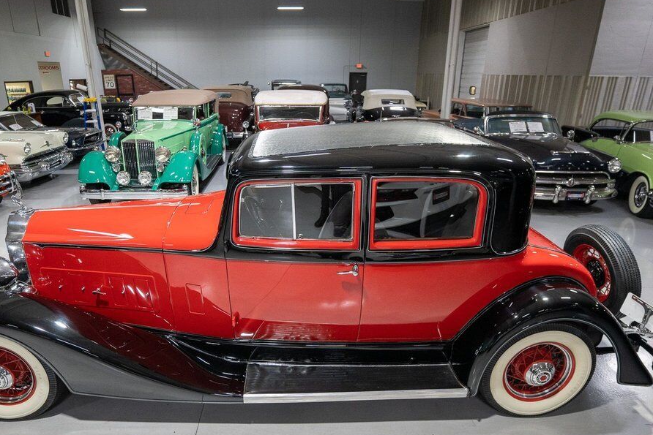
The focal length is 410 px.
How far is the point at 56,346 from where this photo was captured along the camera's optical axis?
2.11 m

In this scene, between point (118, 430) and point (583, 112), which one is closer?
point (118, 430)

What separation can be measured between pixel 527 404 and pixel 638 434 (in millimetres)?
636

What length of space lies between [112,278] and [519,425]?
2696 mm

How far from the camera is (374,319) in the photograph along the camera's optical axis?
2537 millimetres

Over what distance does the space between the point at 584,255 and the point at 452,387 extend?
1.95 meters

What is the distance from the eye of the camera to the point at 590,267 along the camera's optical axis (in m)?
3.51

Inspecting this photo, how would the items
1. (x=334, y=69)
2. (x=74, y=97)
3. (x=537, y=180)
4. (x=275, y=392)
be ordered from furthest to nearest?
(x=334, y=69)
(x=74, y=97)
(x=537, y=180)
(x=275, y=392)

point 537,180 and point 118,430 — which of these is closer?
point 118,430

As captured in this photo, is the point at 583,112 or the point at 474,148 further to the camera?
the point at 583,112

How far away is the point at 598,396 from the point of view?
2852 millimetres

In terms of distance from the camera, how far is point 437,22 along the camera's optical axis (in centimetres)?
2063

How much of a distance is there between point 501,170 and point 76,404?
2.94 m

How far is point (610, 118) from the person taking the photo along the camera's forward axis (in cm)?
840

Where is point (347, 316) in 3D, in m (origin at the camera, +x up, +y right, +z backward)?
(-0.61, 0.12, -2.52)

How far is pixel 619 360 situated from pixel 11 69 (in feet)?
61.0

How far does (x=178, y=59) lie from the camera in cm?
2142

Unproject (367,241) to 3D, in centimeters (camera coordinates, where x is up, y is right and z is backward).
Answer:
(-14, 22, -232)

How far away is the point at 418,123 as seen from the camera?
122 inches

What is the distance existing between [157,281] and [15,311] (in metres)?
0.76

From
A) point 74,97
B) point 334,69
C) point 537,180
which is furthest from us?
point 334,69

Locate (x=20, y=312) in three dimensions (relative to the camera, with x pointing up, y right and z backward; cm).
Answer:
(-53, -169, -214)

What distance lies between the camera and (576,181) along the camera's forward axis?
651 centimetres
